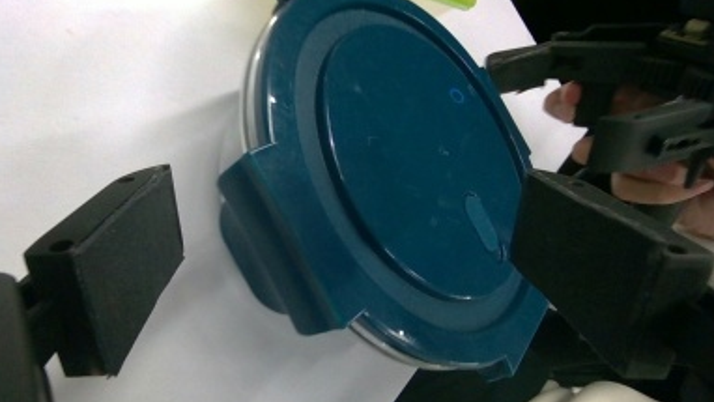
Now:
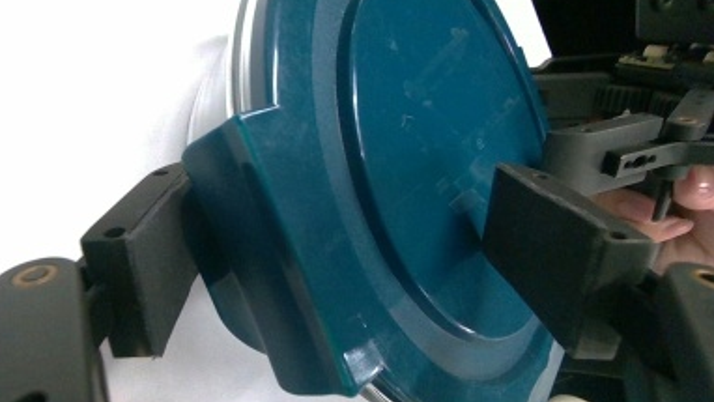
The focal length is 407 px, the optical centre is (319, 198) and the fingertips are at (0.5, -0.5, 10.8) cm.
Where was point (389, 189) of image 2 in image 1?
[368, 192]
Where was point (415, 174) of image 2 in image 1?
[389, 180]
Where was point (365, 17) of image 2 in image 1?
[333, 72]
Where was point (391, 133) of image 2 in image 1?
[360, 151]
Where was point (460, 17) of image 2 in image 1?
[418, 57]
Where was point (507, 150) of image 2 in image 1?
[473, 154]
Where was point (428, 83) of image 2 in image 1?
[390, 111]
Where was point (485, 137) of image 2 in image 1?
[448, 146]
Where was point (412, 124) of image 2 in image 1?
[377, 142]
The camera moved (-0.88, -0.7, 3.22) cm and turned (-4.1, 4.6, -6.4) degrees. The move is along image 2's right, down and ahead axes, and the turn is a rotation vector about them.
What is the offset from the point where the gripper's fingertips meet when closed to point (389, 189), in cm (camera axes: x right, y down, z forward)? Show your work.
Same point in image 1: (368, 192)
Lens distortion: small
Without the rotation = (368, 192) rotated by (4.1, -4.6, 6.4) degrees = (337, 167)
Shift in x = 337 − 389 = -52 px
Pixels from centre = 337 − 319 = 18 px
Depth = (focal length × move right − pixels from centre × move ahead) / shift = (407 × (-0.88) − 18 × 3.22) / (-52) = (-358.16 − 57.96) / (-52) = -416.12 / (-52) = 8.0 cm
Right of the camera = (x − centre x) × depth / focal length = (389 − 319) × 8.0 / 407 = 1.4 cm
Down from the camera = (y − centre y) × depth / focal length = (189 − 198) × 8.0 / 407 = -0.2 cm
Offset = (right, down, depth) − fingertips = (1.4, -0.2, 8.0) − (0.5, -0.5, 10.8) = (0.9, 0.3, -2.8) cm
Is that point where the fingertips would close? maybe
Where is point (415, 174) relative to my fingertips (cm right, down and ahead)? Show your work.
Same point in image 1: (389, 180)
Lens distortion: small
Without the rotation = (389, 180) rotated by (4.1, -4.6, 6.4) degrees = (359, 157)
Shift in x = 359 − 415 = -56 px
Pixels from centre = 359 − 319 = 40 px
Depth = (focal length × move right − pixels from centre × move ahead) / shift = (407 × (-0.88) − 40 × 3.22) / (-56) = (-358.16 − 128.8) / (-56) = -486.96 / (-56) = 8.7 cm
Right of the camera = (x − centre x) × depth / focal length = (415 − 319) × 8.7 / 407 = 2.1 cm
Down from the camera = (y − centre y) × depth / focal length = (174 − 198) × 8.7 / 407 = -0.5 cm
Offset = (right, down, depth) − fingertips = (2.1, -0.5, 8.7) − (0.5, -0.5, 10.8) = (1.6, 0.0, -2.1) cm
Is that point where the fingertips would close? yes
